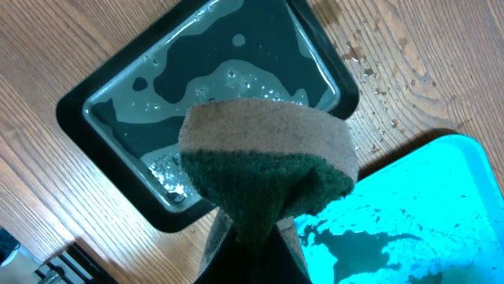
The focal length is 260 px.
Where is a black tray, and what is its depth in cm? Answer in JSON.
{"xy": [244, 48], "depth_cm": 27.8}
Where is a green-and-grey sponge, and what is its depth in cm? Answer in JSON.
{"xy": [268, 153], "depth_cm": 6.6}
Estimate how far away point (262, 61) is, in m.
0.282
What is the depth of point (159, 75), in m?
0.282
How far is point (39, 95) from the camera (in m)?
0.289
